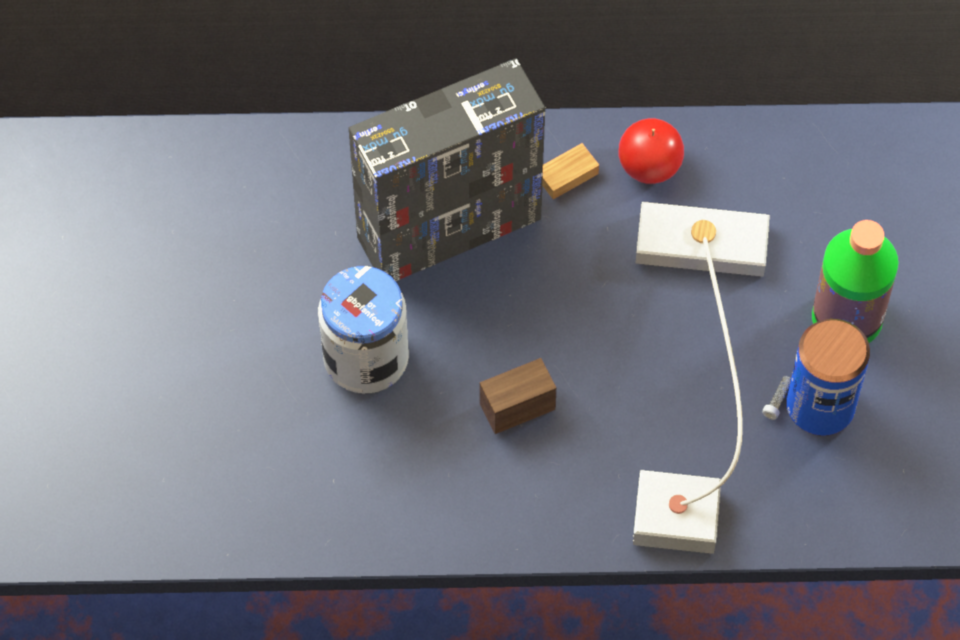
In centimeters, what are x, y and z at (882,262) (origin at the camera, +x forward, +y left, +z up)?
(260.9, -37.6, 5.4)

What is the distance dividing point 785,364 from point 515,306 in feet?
0.882

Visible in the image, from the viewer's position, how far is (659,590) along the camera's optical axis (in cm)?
342.6

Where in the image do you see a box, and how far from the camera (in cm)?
(448, 170), 261.6 cm

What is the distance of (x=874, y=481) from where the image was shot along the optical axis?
2.650 meters

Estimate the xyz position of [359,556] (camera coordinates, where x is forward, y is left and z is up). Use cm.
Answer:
(261.5, 11.3, -22.1)

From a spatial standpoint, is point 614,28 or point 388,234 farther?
point 614,28

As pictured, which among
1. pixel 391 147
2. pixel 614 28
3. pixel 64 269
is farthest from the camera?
pixel 614 28

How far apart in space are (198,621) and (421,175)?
0.993 meters

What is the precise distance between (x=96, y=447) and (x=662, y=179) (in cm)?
61.6

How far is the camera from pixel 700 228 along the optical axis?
2.745 m

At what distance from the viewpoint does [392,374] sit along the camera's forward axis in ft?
8.775

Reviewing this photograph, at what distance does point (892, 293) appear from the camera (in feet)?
9.008

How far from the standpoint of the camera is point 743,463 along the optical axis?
265.9 centimetres

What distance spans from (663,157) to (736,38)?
23.61 inches

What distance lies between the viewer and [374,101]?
11.240ft

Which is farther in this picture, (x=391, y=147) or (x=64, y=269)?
(x=64, y=269)

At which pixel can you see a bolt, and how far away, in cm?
(777, 399), 267.8 cm

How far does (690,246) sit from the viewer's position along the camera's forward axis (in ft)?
8.995
